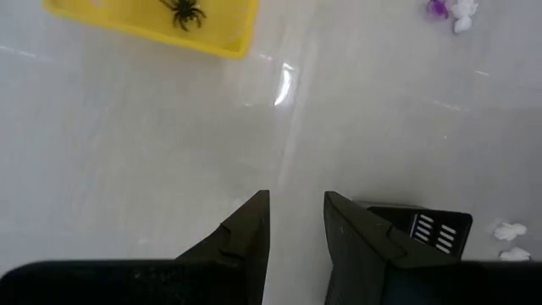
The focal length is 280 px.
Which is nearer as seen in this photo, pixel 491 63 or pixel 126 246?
pixel 126 246

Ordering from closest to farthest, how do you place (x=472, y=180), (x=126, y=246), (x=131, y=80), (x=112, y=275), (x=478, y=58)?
(x=112, y=275) < (x=131, y=80) < (x=126, y=246) < (x=478, y=58) < (x=472, y=180)

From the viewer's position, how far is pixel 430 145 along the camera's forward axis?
0.283 metres

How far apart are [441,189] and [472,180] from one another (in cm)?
4.1

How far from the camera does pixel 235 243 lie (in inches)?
2.55

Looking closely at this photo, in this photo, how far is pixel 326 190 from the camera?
0.880 ft

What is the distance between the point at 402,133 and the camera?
27.3 centimetres

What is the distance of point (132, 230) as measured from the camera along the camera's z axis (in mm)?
237

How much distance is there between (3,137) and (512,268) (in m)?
0.287

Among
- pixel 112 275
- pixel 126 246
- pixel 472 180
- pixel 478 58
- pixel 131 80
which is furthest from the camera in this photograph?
pixel 472 180

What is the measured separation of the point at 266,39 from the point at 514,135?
0.295 metres

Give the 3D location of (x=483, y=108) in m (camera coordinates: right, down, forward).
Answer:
(0.221, -0.049, 0.287)

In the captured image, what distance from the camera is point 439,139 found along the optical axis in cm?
28.3

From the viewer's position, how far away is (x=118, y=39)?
0.204 metres

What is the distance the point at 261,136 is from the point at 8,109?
189 millimetres

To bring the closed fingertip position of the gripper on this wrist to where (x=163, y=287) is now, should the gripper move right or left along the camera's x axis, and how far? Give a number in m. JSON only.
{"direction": "left", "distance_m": 0.024}

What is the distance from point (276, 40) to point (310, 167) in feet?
0.382

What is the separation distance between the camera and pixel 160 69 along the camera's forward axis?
8.42 inches

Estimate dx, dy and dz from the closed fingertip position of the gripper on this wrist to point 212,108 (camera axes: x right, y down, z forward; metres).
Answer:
(-0.061, -0.058, 0.119)

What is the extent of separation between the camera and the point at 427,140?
28.1cm

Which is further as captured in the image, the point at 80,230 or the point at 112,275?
the point at 80,230

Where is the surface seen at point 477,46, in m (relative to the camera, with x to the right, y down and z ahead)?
(0.202, -0.108, 0.268)

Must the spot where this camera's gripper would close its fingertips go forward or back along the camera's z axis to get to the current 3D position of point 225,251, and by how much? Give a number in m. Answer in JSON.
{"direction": "back", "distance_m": 0.048}

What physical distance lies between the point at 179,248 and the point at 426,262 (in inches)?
9.24

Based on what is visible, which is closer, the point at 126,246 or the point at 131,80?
the point at 131,80

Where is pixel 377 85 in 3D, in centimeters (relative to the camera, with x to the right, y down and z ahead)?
(9.7, -6.5, 25.6)

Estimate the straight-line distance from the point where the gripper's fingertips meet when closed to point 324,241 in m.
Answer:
0.190
